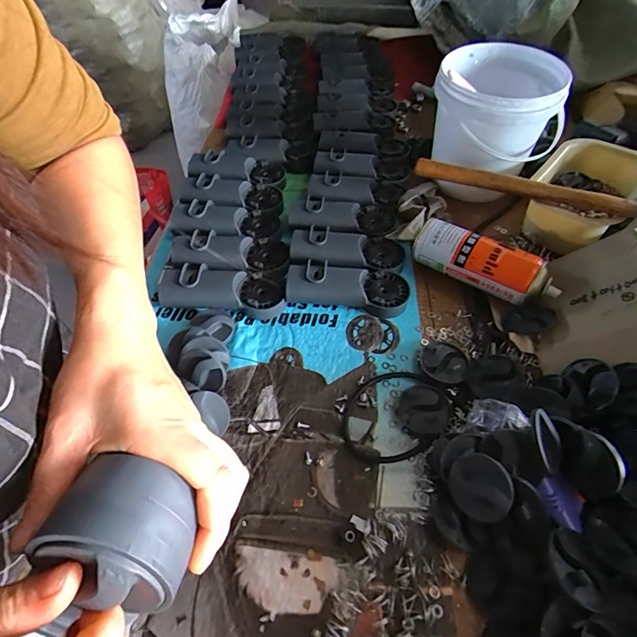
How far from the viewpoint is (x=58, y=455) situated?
0.20 meters

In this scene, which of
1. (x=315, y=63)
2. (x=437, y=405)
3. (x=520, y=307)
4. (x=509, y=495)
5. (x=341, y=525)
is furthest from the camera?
(x=315, y=63)

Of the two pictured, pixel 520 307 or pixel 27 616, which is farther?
pixel 520 307

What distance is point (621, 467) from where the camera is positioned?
13.59 inches

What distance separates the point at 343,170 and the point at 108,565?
62.8 centimetres

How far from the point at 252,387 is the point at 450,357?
0.793ft

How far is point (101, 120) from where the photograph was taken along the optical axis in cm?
29.4

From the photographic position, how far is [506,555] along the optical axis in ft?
1.17

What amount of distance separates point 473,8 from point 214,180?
30.12 inches

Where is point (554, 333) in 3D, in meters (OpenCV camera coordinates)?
(0.281, 0.018, 0.480)

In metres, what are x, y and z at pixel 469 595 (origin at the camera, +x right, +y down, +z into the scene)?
(0.135, 0.248, 0.362)

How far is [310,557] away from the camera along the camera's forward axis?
1.242 feet

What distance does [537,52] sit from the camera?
0.62 m

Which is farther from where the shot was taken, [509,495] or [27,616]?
[509,495]

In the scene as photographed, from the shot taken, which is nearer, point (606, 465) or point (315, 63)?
point (606, 465)

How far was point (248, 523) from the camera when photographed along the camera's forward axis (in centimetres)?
39.7

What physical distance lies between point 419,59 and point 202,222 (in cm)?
68.9

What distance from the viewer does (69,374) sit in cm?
21.0

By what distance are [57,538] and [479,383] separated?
1.377 ft

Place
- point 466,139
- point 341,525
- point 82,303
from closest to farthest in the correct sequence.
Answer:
1. point 82,303
2. point 341,525
3. point 466,139

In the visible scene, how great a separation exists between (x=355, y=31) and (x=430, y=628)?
1.21 meters

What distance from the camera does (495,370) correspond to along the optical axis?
18.34 inches

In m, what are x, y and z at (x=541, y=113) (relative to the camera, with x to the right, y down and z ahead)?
(0.316, -0.291, 0.572)
